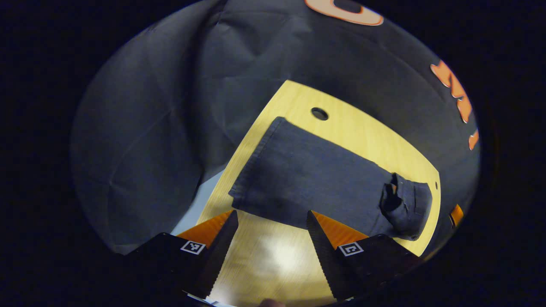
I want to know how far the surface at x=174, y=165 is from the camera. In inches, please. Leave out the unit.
19.2

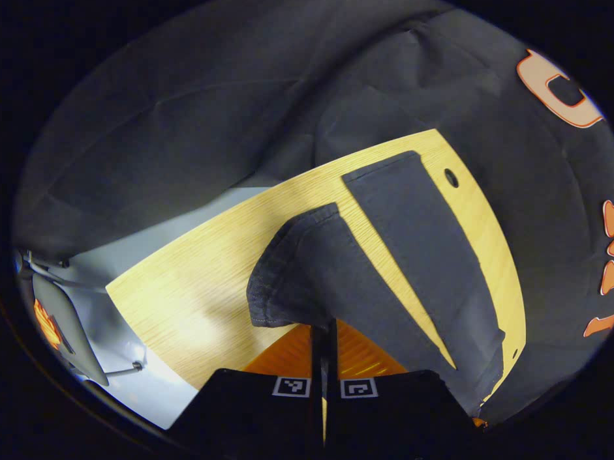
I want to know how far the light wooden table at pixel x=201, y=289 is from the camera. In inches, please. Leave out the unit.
7.2

